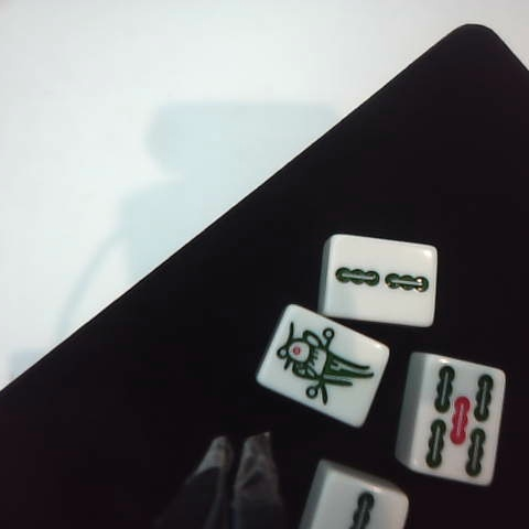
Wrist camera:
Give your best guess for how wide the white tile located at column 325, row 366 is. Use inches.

1.7 in

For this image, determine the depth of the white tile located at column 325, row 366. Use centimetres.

18.8 cm

